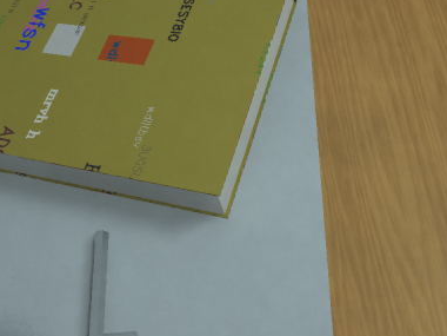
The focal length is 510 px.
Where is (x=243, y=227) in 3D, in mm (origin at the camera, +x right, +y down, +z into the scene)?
(11, 33, 275)

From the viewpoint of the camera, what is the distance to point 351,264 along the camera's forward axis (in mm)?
256

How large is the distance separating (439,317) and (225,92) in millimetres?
160

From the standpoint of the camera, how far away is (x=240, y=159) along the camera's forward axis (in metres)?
0.29

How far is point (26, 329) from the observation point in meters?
0.26

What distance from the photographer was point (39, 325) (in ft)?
0.86

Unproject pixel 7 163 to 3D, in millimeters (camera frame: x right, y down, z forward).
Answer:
(-131, -3, 309)

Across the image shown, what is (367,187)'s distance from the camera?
0.28 meters

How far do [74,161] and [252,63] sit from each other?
114 millimetres

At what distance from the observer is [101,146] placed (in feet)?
0.93

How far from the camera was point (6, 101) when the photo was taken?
313 millimetres

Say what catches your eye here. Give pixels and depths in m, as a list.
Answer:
- book (97, 73): 0.313 m
- hex key (97, 304): 0.257 m

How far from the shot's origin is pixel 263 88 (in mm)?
313
